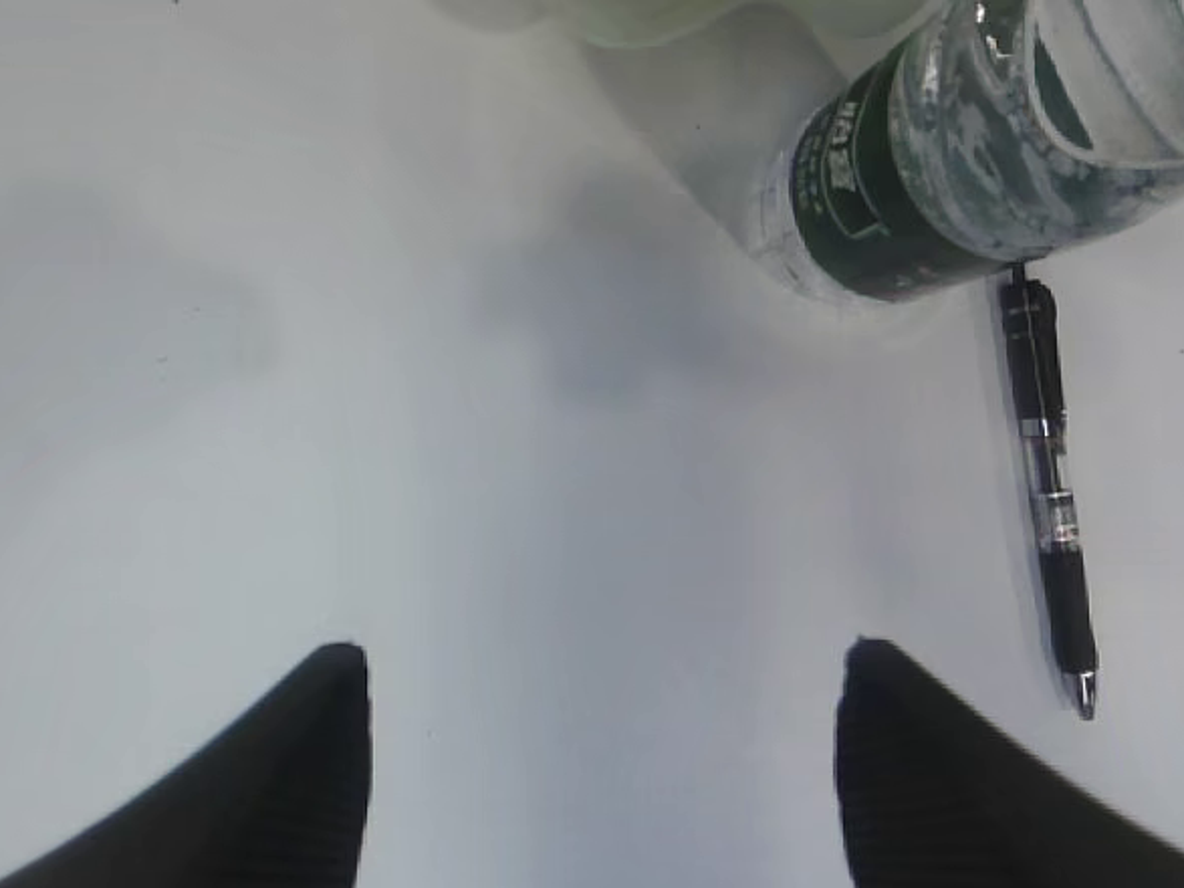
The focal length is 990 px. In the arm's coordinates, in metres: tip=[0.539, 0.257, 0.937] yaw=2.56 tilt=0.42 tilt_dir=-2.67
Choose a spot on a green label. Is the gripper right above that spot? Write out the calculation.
Green label: at (862, 227)
Where the gripper would land: (471, 563)
Offset right in the image ≈ 0.083 m
Offset up in the image ≈ 0.085 m
Image right, in the arm's axes = (cos(yaw), sin(yaw)) = (cos(2.56), sin(2.56)) = (-0.836, 0.549)
Image up, in the arm's axes = (-sin(yaw), cos(yaw)) = (-0.549, -0.836)
Move = offset right · image right + offset up · image up = 0.083 · (-0.836, 0.549) + 0.085 · (-0.549, -0.836) = (-0.116, -0.025) m
Target = tip + move = (0.539, 0.257) + (-0.116, -0.025) = (0.423, 0.232) m
Length of the move = √((-0.116)² + (-0.025)²) = 0.119 m
Lined up (within 0.02 m)? 0.119 ≥ 0.02, so no
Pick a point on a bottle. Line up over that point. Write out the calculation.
Bottle: at (1023, 130)
Where the gripper would land: (471, 563)
Offset right in the image ≈ 0.084 m
Offset up in the image ≈ 0.090 m
Image right, in the arm's axes = (cos(yaw), sin(yaw)) = (cos(2.56), sin(2.56)) = (-0.836, 0.549)
Image up, in the arm's axes = (-sin(yaw), cos(yaw)) = (-0.549, -0.836)
Move = offset right · image right + offset up · image up = 0.084 · (-0.836, 0.549) + 0.090 · (-0.549, -0.836) = (-0.120, -0.029) m
Target = tip + move = (0.539, 0.257) + (-0.120, -0.029) = (0.419, 0.228) m
Length of the move = √((-0.120)² + (-0.029)²) = 0.123 m
Lined up to begin with (within 0.02 m)? 0.123 ≥ 0.02, so no
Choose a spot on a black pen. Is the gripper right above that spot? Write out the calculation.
Black pen: at (1027, 307)
Where the gripper would land: (471, 563)
Offset right in the image ≈ 0.169 m
Offset up in the image ≈ 0.078 m
Image right, in the arm's axes = (cos(yaw), sin(yaw)) = (cos(2.56), sin(2.56)) = (-0.836, 0.549)
Image up, in the arm's axes = (-sin(yaw), cos(yaw)) = (-0.549, -0.836)
Move = offset right · image right + offset up · image up = 0.169 · (-0.836, 0.549) + 0.078 · (-0.549, -0.836) = (-0.184, 0.028) m
Target = tip + move = (0.539, 0.257) + (-0.184, 0.028) = (0.355, 0.285) m
Length of the move = √((-0.184)² + 0.028²) = 0.186 m
Lined up (within 0.02 m)? 0.186 ≥ 0.02, so no
